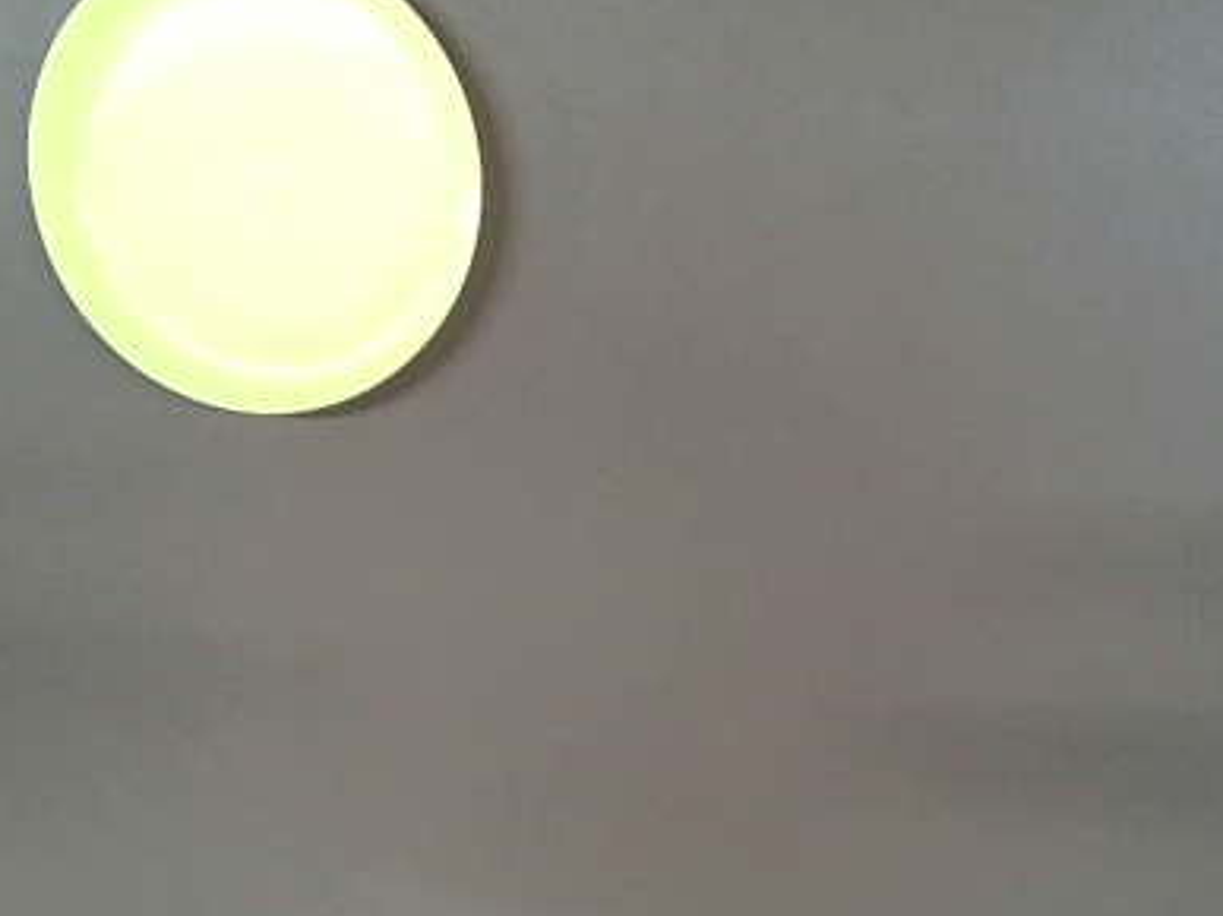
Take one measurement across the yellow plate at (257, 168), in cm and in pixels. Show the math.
Real size ≈ 18.4 cm
Opposite edges: (30, 172), (481, 172)
Size in pixels = 481 − 30 = 451 px
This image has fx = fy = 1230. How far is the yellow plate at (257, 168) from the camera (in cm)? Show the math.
Depth = focal length × real size ÷ size in pixels = 1230 × 18.4 ÷ 451 = 50.2 cm
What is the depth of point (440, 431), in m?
0.524
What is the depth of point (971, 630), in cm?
52.9
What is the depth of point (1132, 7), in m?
0.456
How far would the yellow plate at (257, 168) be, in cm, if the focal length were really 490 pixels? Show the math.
Depth = focal length × real size ÷ size in pixels = 490 × 18.4 ÷ 451 = 20.0 cm
